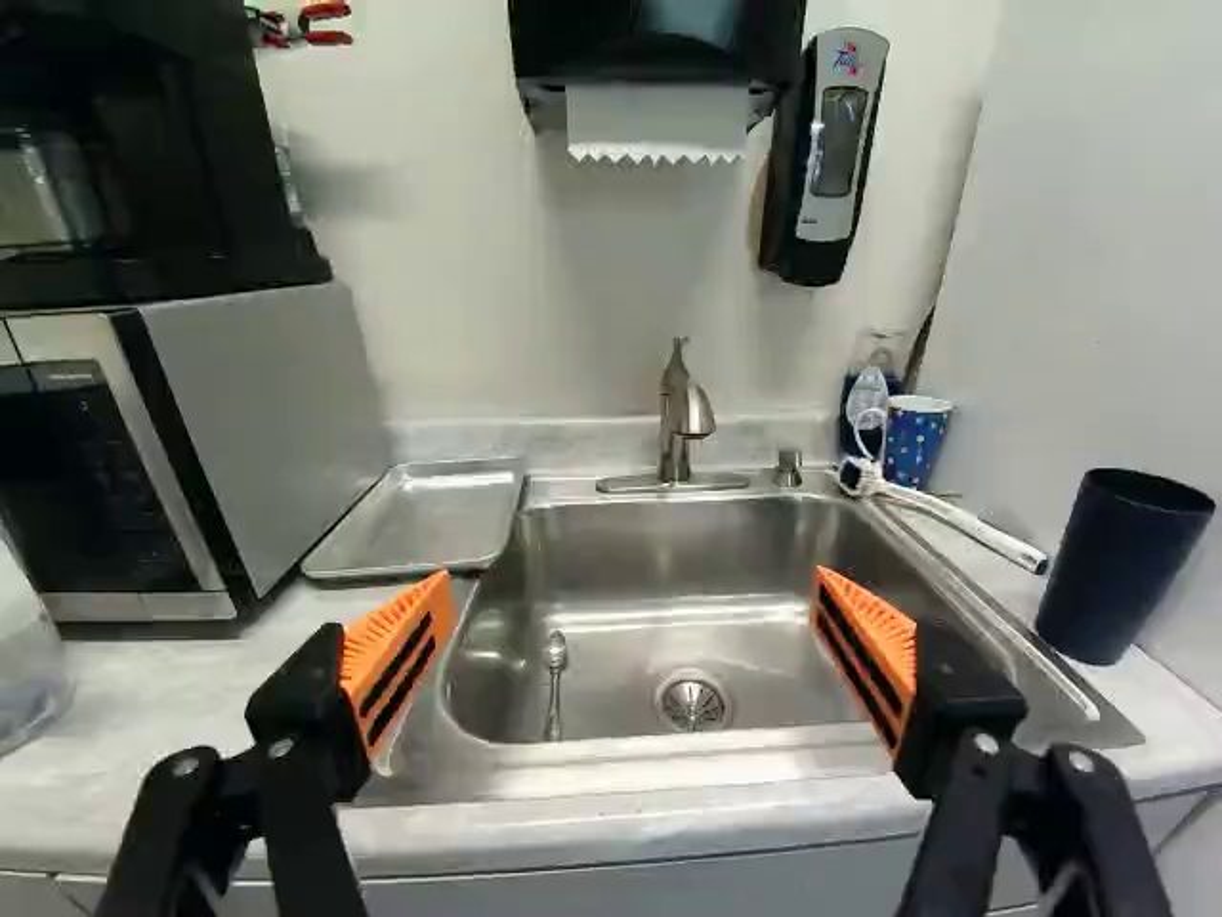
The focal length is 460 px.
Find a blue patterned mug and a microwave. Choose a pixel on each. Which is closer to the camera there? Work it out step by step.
Blue patterned mug: pixel (919, 419), depth: about 67.4 cm
Microwave: pixel (193, 440), depth: about 39.3 cm
Compare the depths: 39.3 < 67.4
Closer to the camera: microwave
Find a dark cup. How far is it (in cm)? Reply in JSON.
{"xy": [1135, 530], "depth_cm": 36.0}
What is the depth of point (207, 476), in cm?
40.9
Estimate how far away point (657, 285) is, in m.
0.74
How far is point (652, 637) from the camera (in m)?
0.74
